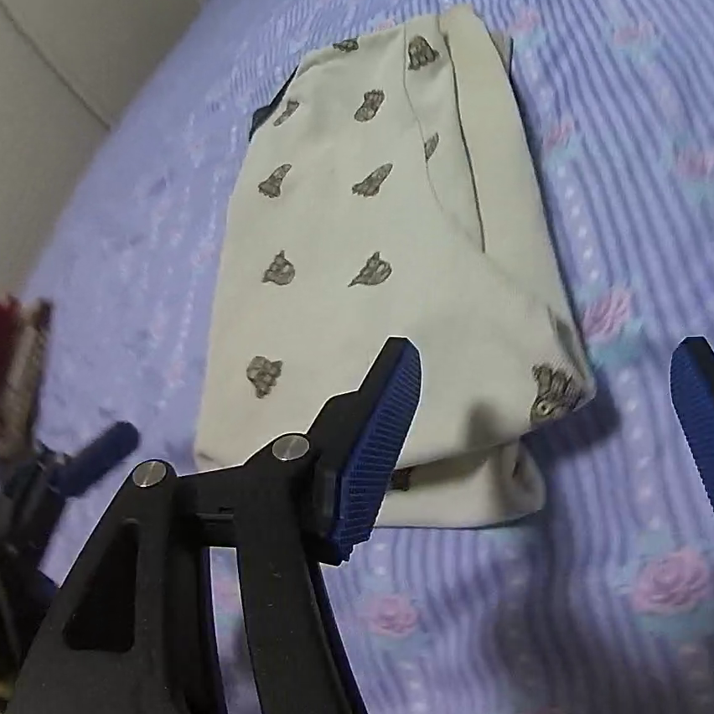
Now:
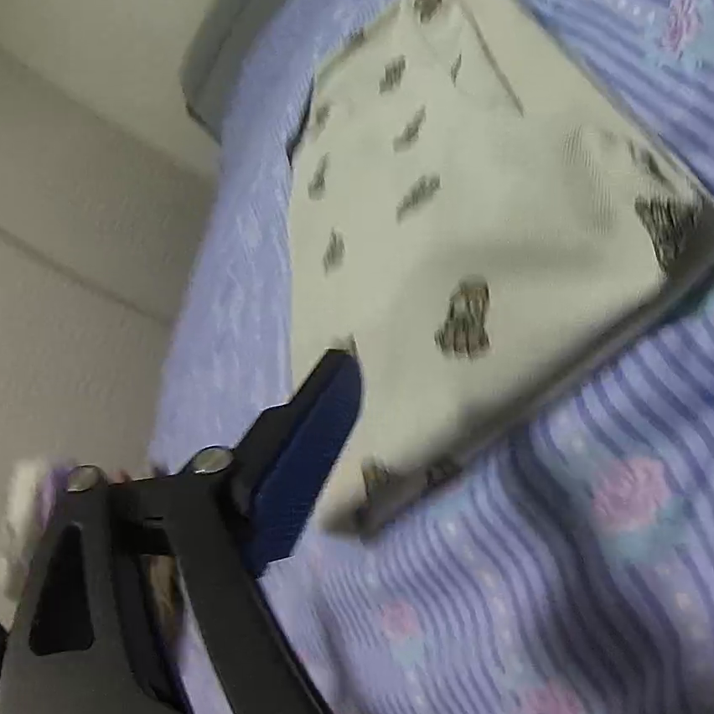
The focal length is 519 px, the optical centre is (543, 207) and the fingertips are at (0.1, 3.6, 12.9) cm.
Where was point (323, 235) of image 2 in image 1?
[267, 247]
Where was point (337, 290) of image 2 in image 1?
[269, 306]
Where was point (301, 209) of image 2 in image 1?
[247, 198]
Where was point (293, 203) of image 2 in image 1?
[241, 180]
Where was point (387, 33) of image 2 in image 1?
[376, 57]
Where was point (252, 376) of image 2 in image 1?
[154, 307]
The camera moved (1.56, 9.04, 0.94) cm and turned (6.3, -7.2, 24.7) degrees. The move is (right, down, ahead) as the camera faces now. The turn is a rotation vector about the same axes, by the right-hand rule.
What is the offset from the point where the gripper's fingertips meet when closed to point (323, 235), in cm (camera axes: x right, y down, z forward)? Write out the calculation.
Same point in image 1: (267, 247)
Lens distortion: too large to triangulate
Depth by eye ≈ 22.5 cm
Right of the camera ≈ -10.2 cm
Down from the camera ≈ 1.3 cm
From the fingertips = (right, down, depth) − fingertips = (-10.2, 1.3, 22.5) − (0.1, 3.6, 12.9) = (-10.3, -2.3, 9.6) cm
If I closed now, would that point be between the fingertips? no
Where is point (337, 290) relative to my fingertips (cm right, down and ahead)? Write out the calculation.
Same point in image 1: (269, 306)
Lens distortion: too large to triangulate
Depth by eye ≈ 19.8 cm
Right of the camera ≈ -8.4 cm
Down from the camera ≈ 3.4 cm
From the fingertips = (right, down, depth) − fingertips = (-8.4, 3.4, 19.8) − (0.1, 3.6, 12.9) = (-8.5, -0.2, 6.9) cm
If I closed now, would that point be between the fingertips? no
